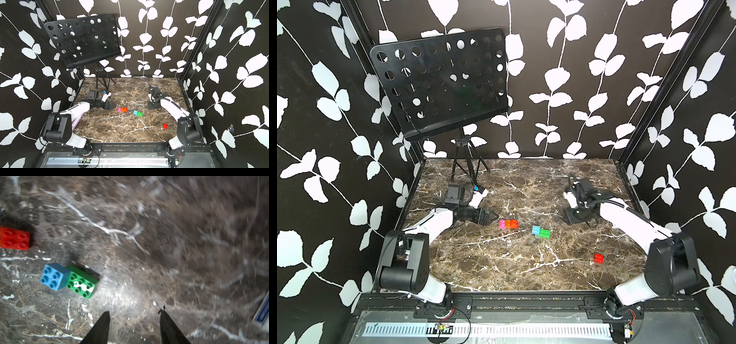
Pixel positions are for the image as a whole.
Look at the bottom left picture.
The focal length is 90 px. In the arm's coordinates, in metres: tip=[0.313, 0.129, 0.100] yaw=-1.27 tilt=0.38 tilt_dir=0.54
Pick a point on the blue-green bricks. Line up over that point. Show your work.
Blue-green bricks: pixel (66, 277)
Going straight down, the gripper lands at: (137, 285)
Gap right in the picture: about -0.125 m
Gap up in the picture: about 0.017 m
Picture right, in the arm's axes = (cos(yaw), sin(yaw)) = (cos(-1.27), sin(-1.27)) = (0.296, -0.955)
Picture up, in the arm's axes = (-sin(yaw), cos(yaw)) = (0.955, 0.296)
Move = gap right * picture right + gap up * picture up = -0.125 * (0.296, -0.955) + 0.017 * (0.955, 0.296) = (-0.021, 0.124) m
Goal = tip + move = (0.313, 0.129) + (-0.021, 0.124) = (0.292, 0.253) m
Distance to move = sqrt((-0.021)^2 + 0.124^2) = 0.126 m
Lined up before the move (within 0.02 m)? 0.126 >= 0.02, so no
